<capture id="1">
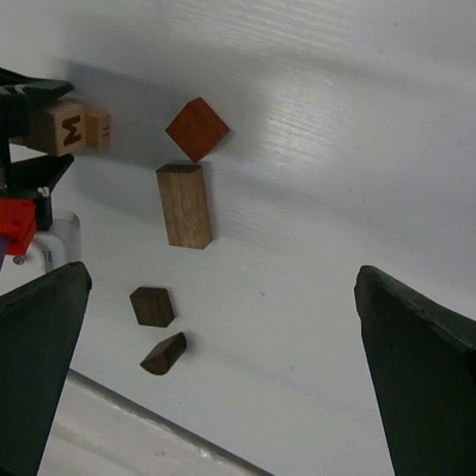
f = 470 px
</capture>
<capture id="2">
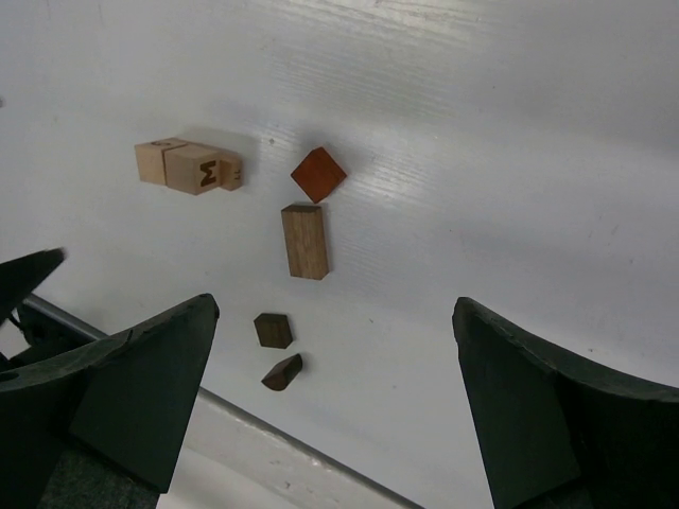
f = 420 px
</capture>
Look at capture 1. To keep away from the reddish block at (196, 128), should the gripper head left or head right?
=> right
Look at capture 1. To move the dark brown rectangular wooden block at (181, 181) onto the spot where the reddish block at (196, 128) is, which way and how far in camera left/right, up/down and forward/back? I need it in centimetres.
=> right by 1.2, up by 3.2 and back by 2.2
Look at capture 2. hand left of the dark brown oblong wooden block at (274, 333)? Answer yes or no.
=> No.
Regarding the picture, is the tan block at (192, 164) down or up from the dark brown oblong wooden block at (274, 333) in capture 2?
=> up
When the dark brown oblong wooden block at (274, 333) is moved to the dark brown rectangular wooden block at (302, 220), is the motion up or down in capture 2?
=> up
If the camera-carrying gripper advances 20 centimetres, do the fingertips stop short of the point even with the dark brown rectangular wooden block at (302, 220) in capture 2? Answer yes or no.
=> No.
